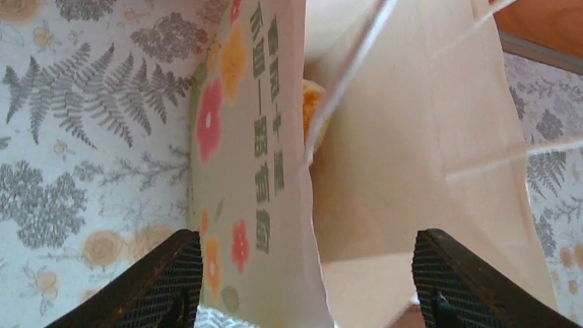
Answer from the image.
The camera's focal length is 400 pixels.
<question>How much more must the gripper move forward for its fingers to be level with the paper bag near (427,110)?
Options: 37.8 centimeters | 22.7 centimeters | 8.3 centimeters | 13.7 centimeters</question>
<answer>13.7 centimeters</answer>
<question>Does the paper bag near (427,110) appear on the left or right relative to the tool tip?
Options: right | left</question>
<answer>right</answer>
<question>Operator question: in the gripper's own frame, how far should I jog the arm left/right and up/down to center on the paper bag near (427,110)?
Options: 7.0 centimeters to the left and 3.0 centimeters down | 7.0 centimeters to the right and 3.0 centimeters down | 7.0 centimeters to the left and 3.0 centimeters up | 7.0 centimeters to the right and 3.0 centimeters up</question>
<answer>7.0 centimeters to the right and 3.0 centimeters down</answer>
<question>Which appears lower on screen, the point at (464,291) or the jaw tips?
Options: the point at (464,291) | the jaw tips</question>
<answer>the point at (464,291)</answer>
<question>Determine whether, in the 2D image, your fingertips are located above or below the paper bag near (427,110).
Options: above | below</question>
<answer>below</answer>
